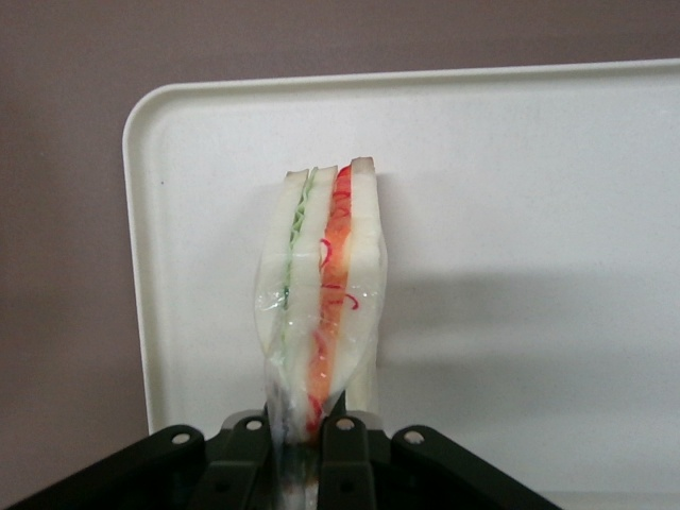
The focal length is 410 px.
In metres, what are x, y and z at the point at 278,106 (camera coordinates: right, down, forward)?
(-0.037, -0.088, 0.235)

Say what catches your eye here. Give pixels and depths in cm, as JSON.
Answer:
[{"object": "tray", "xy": [509, 213], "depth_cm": 23.5}, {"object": "sandwich", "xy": [323, 288], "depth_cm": 15.3}]

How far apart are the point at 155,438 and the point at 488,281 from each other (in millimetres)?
191

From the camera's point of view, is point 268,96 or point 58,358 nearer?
point 268,96

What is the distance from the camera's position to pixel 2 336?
10.37 inches

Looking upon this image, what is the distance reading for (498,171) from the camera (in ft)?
0.763

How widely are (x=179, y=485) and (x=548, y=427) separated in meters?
0.224

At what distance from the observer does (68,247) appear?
0.254 meters

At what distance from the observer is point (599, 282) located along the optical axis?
236 millimetres

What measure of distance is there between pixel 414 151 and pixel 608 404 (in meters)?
0.189

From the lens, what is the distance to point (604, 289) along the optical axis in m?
0.236

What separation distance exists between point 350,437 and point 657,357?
0.730ft

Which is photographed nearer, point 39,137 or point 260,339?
point 260,339

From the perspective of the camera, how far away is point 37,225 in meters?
0.254

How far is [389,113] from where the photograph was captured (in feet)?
0.762

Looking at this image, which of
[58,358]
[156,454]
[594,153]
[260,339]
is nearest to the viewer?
[156,454]

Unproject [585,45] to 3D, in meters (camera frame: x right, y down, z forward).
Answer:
(0.133, -0.117, 0.223)

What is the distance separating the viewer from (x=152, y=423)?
0.828 ft
